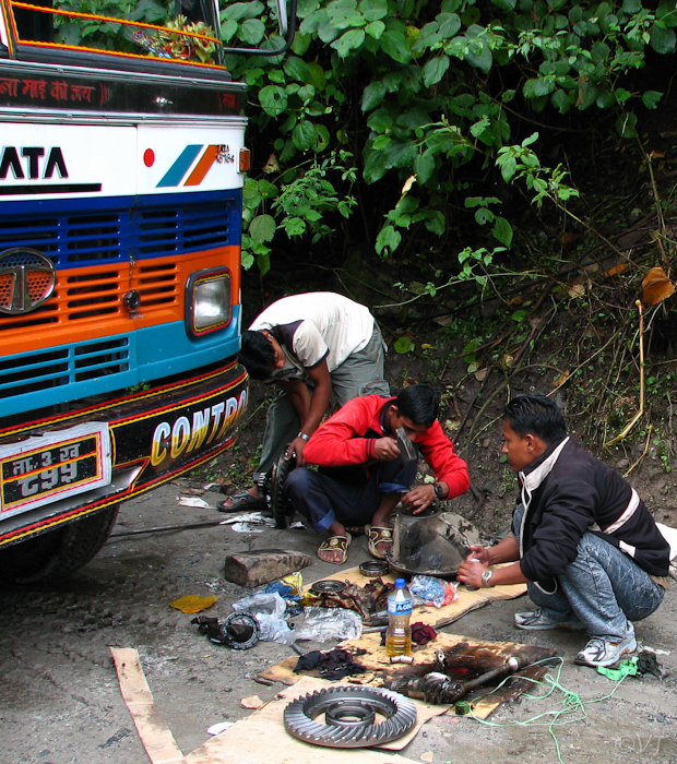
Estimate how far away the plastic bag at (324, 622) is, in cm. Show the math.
Edge pixels: (294, 627), (362, 630)
Actual span ≈ 28.3 cm
Apparent span = √((362 - 294)² + (630 - 627)²) = 68 px
Focal length ≈ 890 px
Distance from the camera = focal length × actual span / apparent span = 890 × 28.3 / 68 = 370.4 cm
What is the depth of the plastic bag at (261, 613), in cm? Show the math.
Edge pixels: (232, 606), (286, 606)
Actual span ≈ 22.9 cm
Apparent span = 286 - 232 = 54 px
Distance from the camera = focal length × actual span / apparent span = 890 × 22.9 / 54 = 377.4 cm
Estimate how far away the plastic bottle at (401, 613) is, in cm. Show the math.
Edge pixels: (401, 578), (398, 657)
Actual span ≈ 29.8 cm
Apparent span = √((401 - 398)² + (657 - 578)²) = 79 px
Distance from the camera = focal length × actual span / apparent span = 890 × 29.8 / 79 = 335.7 cm
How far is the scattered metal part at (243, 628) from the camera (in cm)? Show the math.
Edge pixels: (242, 612), (242, 649)
Actual span ≈ 15.0 cm
Apparent span = 649 - 612 = 37 px
Distance from the camera = focal length × actual span / apparent span = 890 × 15.0 / 37 = 360.8 cm
